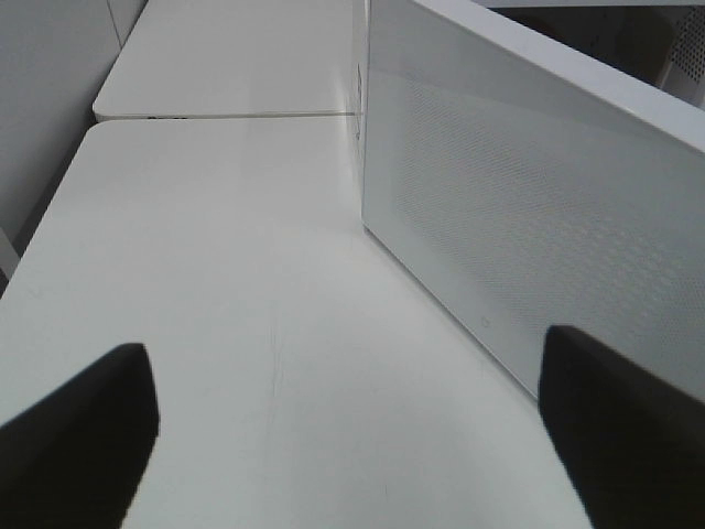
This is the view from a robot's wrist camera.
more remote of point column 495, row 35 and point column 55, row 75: Point column 55, row 75.
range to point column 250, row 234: 23 inches.
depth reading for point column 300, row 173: 25 inches.
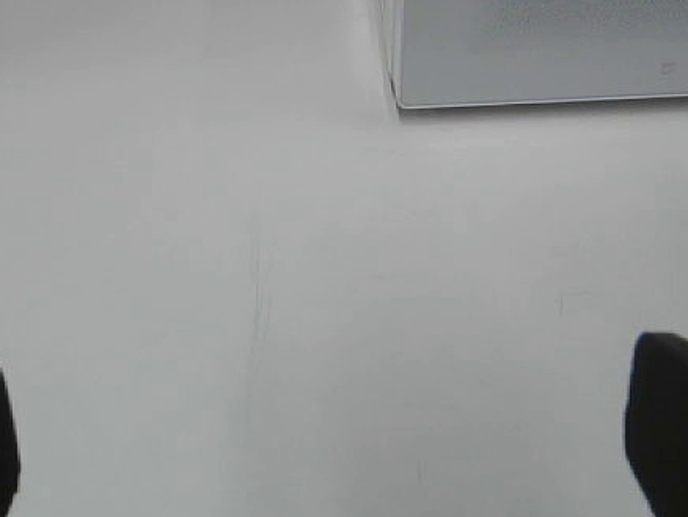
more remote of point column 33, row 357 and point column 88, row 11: Point column 88, row 11.
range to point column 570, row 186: 19 inches.
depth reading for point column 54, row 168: 21 inches.
